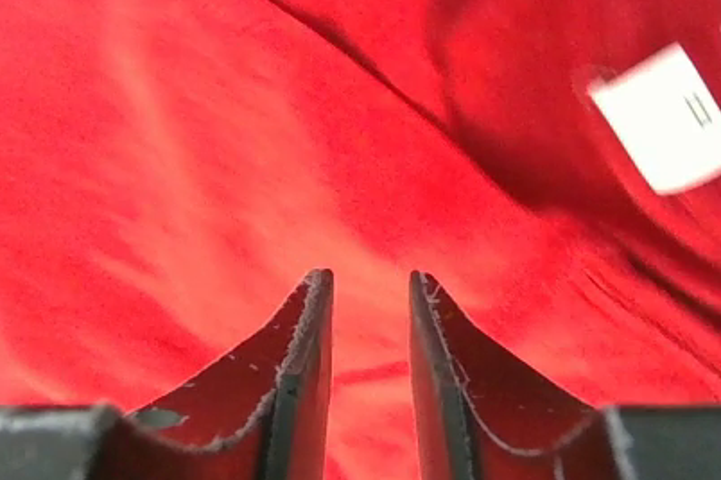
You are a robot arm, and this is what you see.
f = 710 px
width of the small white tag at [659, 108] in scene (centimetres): 2.0
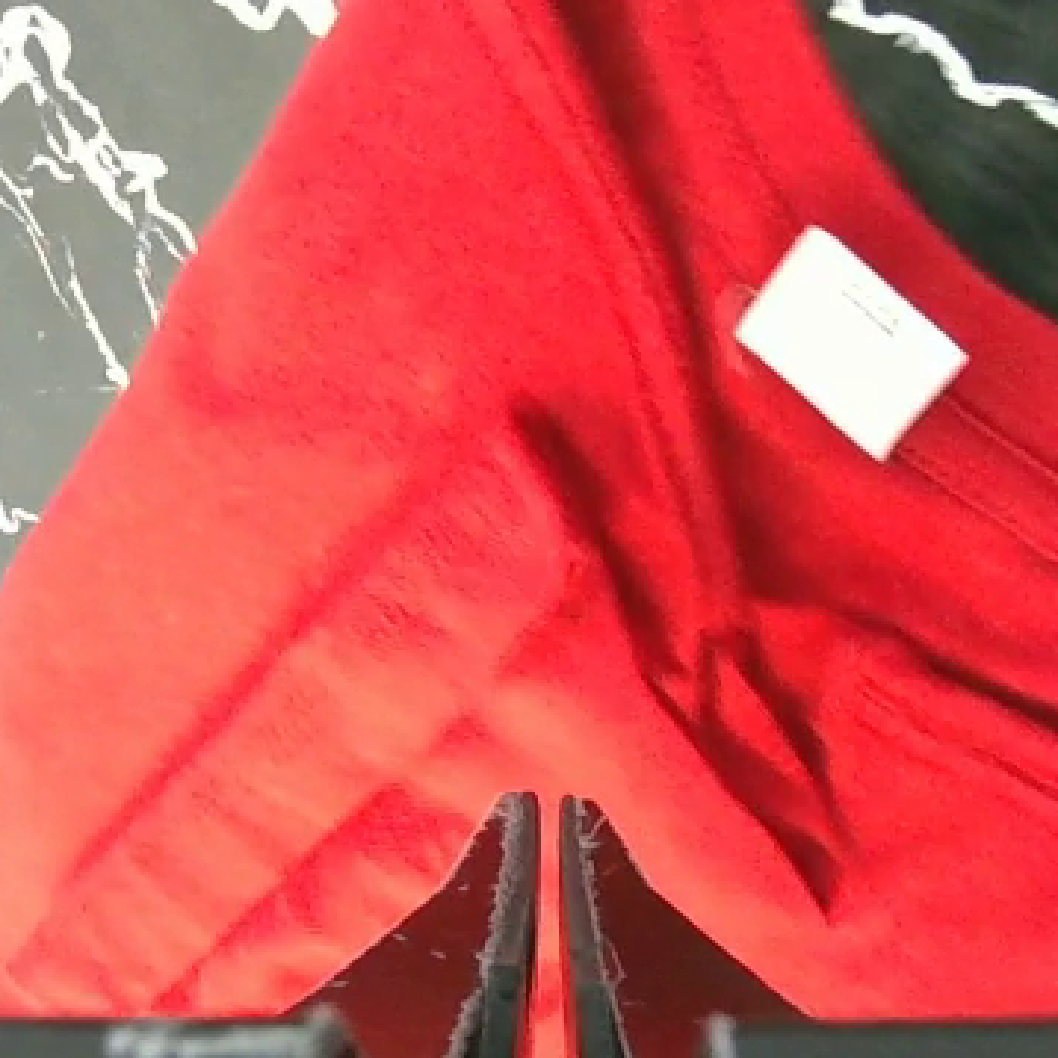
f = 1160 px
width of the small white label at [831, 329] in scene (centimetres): 1.9
